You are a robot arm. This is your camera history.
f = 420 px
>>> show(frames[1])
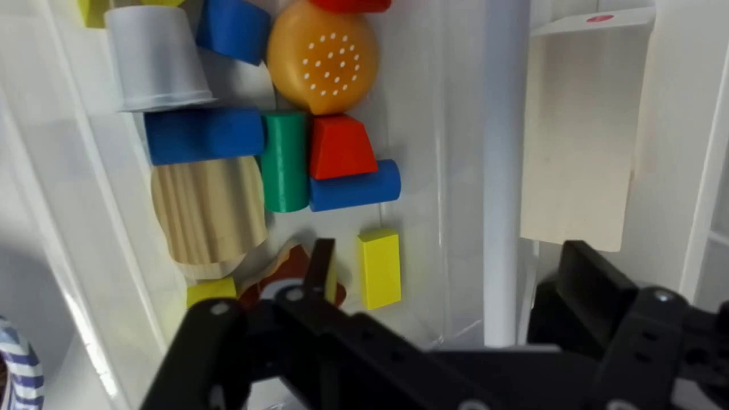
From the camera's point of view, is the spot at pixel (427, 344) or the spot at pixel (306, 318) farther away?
The spot at pixel (427, 344).
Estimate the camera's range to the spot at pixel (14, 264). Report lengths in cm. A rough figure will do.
25cm.
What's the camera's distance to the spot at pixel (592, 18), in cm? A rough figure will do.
31cm.
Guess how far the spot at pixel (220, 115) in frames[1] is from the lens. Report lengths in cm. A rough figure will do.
23cm.
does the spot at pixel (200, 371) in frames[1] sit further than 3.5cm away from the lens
Yes.
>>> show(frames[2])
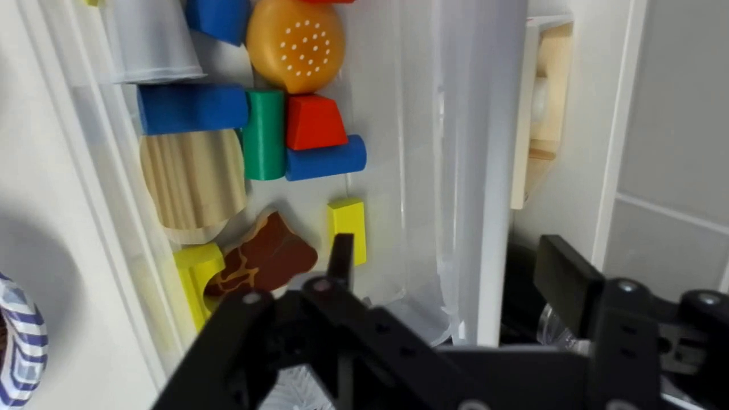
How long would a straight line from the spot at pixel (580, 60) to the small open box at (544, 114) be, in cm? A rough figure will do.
5cm.
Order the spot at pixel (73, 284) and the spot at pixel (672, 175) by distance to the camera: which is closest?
The spot at pixel (73, 284).
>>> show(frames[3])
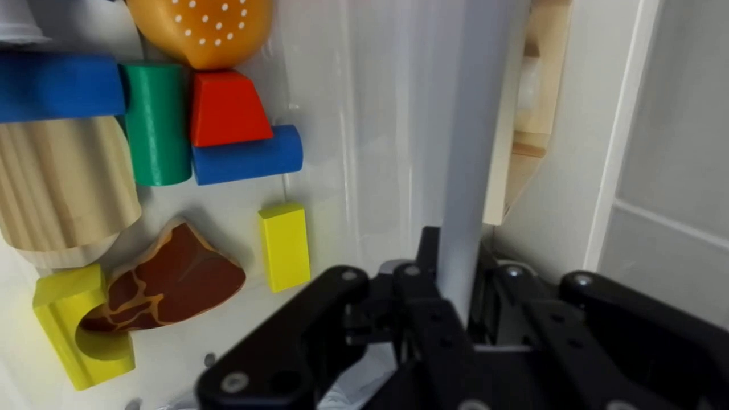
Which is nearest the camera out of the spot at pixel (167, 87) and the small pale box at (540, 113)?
The spot at pixel (167, 87).
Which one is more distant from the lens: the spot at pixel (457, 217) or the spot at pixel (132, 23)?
The spot at pixel (132, 23).
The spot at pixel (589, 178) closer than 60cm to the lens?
Yes.
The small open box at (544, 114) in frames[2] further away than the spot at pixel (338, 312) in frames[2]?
Yes.
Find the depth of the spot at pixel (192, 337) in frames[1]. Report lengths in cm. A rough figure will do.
10cm.
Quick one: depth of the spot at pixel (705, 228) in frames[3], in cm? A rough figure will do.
29cm.
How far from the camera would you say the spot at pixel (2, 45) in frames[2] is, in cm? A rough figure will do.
23cm.
